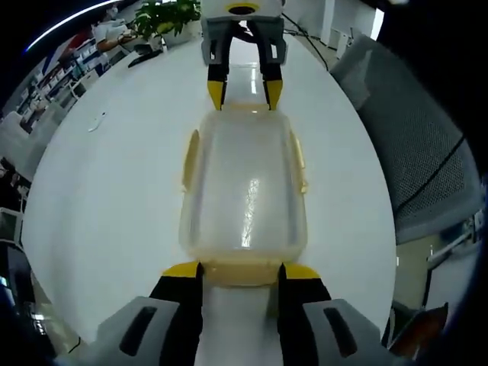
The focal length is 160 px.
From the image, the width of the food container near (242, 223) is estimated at 0.12 metres.
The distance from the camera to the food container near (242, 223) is 0.14 metres.
